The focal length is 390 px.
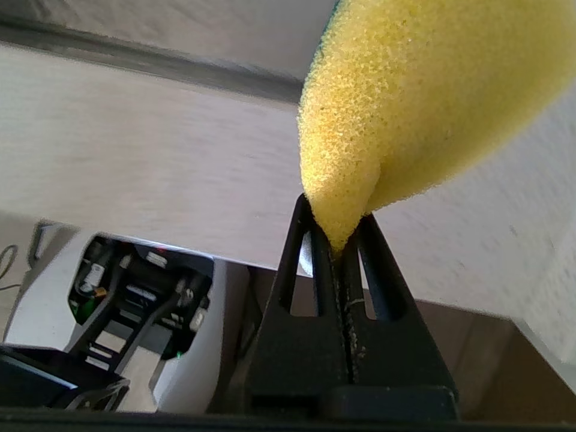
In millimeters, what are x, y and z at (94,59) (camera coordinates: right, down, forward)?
(-120, -97, 237)

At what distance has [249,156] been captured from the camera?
239 mm

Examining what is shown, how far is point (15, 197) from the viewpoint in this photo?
0.256 metres

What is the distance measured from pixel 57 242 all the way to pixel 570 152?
1143 millimetres

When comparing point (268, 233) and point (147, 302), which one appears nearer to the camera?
point (268, 233)

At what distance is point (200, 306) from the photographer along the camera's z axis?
1164mm

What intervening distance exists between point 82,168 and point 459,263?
252 millimetres

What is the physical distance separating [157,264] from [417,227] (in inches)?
36.94

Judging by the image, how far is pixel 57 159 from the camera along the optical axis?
24.8cm

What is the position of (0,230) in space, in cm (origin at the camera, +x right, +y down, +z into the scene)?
(-97.9, 4.8, 130.4)

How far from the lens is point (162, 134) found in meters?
0.239

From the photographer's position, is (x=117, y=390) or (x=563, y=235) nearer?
(x=563, y=235)

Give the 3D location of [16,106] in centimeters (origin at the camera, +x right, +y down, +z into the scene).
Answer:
(-17.0, -6.8, 23.9)

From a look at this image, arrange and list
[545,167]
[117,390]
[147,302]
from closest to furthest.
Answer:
[545,167], [117,390], [147,302]

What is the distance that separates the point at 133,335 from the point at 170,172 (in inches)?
35.21

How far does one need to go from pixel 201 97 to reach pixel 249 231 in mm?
88

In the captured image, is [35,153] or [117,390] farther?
[117,390]

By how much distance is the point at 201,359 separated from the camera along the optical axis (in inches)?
45.72

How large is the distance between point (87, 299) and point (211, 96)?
3.564ft

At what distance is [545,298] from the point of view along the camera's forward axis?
9.27 inches

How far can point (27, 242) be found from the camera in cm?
130.8

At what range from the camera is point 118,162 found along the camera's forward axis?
245 millimetres

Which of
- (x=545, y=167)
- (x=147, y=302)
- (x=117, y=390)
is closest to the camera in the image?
(x=545, y=167)
